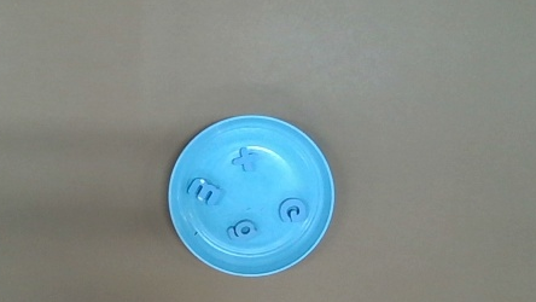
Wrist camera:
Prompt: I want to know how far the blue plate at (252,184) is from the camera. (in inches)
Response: Depth: 22.7 inches.

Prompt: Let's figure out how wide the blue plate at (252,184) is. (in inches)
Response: Probably around 7.8 inches.

